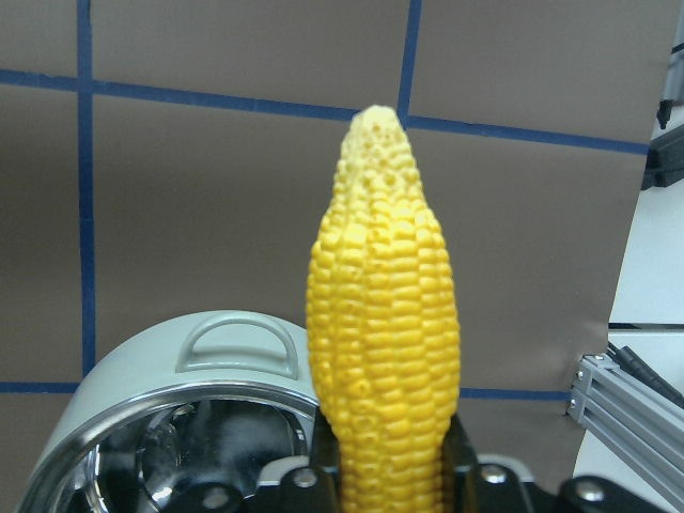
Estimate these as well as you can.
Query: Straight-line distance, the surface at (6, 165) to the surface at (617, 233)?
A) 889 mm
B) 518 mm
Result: B
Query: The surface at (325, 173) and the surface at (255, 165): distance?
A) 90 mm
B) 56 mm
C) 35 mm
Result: B
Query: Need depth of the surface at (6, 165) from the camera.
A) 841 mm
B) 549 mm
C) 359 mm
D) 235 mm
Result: C
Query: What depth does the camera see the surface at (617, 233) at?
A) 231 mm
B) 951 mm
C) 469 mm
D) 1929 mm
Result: C
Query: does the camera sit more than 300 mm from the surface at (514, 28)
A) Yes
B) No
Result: A
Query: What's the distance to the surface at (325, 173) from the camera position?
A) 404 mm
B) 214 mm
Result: A
